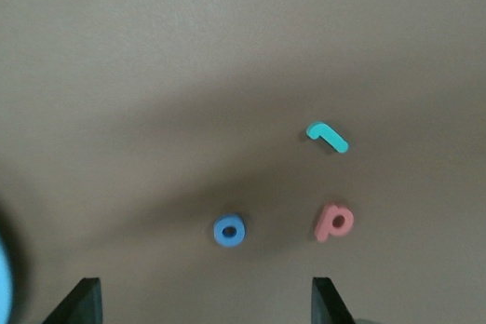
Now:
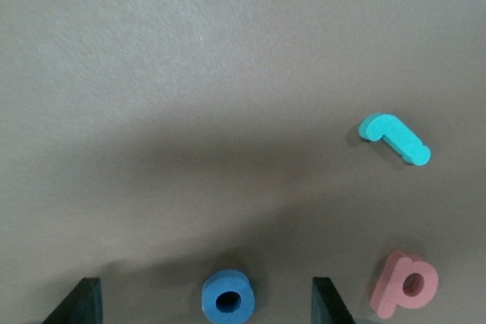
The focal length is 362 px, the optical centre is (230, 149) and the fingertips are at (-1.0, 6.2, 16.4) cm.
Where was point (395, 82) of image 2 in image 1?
[328, 103]
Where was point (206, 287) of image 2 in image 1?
[216, 223]
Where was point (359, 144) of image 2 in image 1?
[306, 140]
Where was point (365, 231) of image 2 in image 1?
[310, 190]
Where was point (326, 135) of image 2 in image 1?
[286, 134]
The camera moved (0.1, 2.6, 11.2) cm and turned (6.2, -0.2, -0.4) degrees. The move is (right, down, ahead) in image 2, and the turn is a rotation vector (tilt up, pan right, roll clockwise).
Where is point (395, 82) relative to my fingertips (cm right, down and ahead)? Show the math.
Match in image 1: (328, 103)
Lens distortion: small
Without the rotation = (328, 103) rotated by (-6.2, 0.2, 0.4) degrees = (329, 143)
Shift in x = 329 - 395 = -66 px
Pixels from centre = 329 - 230 = 99 px
Depth = (focal length * move right - pixels from centre * move ahead) / shift = (362 * 0.1 - 99 * 11.2) / (-66) = (36.2 - 1108.8) / (-66) = -1072.6 / (-66) = 16.3 cm
Right of the camera = (x - centre x) * depth / focal length = (395 - 230) * 16.3 / 362 = 7.4 cm
Down from the camera = (y - centre y) * depth / focal length = (82 - 149) * 16.3 / 362 = -3.0 cm
From the fingertips = (right, down, depth) - fingertips = (7.4, -3.0, 16.3) - (-1.0, 6.2, 16.4) = (8.4, -9.2, -0.1) cm
Between the fingers? no
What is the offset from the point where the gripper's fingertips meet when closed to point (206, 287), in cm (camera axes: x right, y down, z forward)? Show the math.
Match in image 1: (216, 223)
Lens distortion: small
Without the rotation = (216, 223) rotated by (-6.2, 0.2, 0.4) degrees = (216, 265)
Shift in y = 265 - 287 = -22 px
Pixels from centre = 265 - 149 = 116 px
Depth = (focal length * move down - pixels from centre * move ahead) / shift = (362 * 2.6 - 116 * 11.2) / (-22) = (941.2 - 1299.2) / (-22) = -358 / (-22) = 16.3 cm
Right of the camera = (x - centre x) * depth / focal length = (206 - 230) * 16.3 / 362 = -1.1 cm
Down from the camera = (y - centre y) * depth / focal length = (287 - 149) * 16.3 / 362 = 6.2 cm
From the fingertips = (right, down, depth) - fingertips = (-1.1, 6.2, 16.3) - (-1.0, 6.2, 16.4) = (-0.1, 0.0, -0.1) cm
Between the fingers? yes
